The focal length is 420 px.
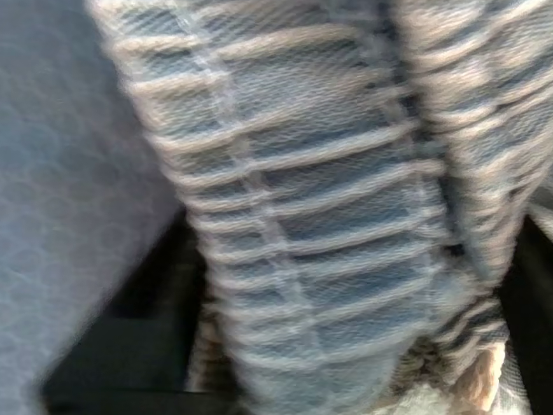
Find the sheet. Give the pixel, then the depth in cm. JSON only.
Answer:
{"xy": [4, 169], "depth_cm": 8.8}

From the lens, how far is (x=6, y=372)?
4.11 inches

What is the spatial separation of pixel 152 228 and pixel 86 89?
34 millimetres

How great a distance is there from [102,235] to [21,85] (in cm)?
3.4

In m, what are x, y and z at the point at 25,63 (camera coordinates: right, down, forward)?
(-0.047, -0.027, 0.083)

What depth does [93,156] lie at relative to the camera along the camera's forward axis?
0.09m

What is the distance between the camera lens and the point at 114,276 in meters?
0.10

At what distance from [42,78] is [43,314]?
0.176 ft

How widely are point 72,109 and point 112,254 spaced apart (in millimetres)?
34

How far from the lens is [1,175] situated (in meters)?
0.09

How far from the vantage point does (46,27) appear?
82mm

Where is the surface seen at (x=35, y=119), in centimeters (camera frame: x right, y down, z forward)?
(-4.7, -1.7, 8.6)

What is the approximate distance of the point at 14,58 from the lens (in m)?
0.08

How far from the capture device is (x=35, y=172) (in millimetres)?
90

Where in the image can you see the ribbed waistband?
(342, 233)

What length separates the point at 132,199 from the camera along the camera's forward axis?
9.8 cm
